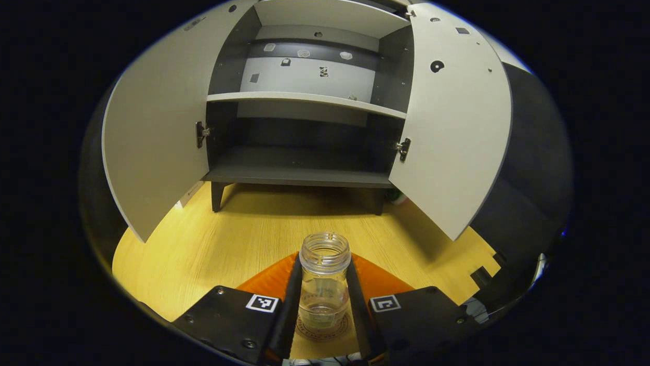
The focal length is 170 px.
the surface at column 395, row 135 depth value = 0.369 m.
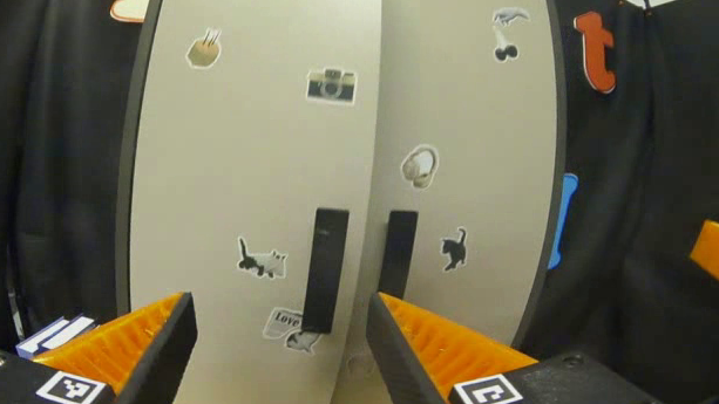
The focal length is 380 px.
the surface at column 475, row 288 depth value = 0.409 m.
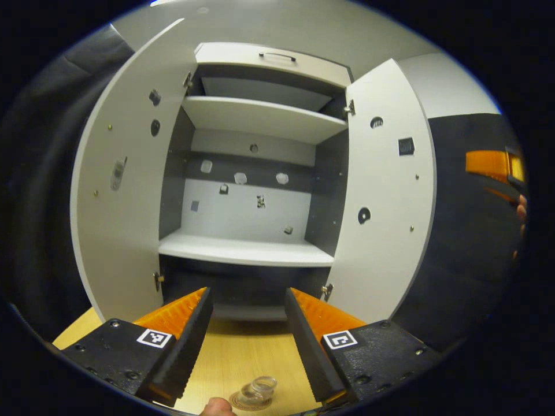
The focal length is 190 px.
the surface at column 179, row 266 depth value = 0.583 m.
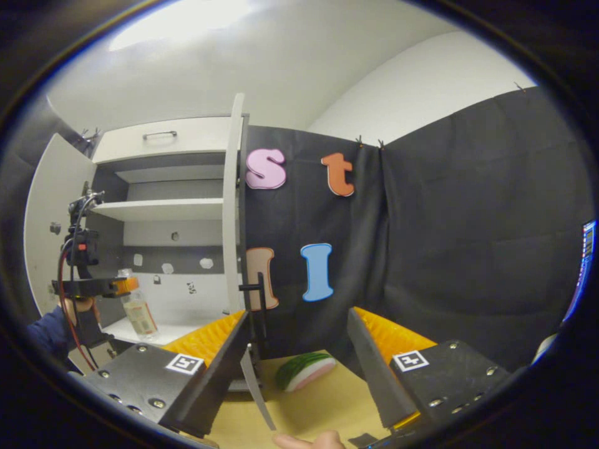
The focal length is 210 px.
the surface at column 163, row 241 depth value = 0.648 m.
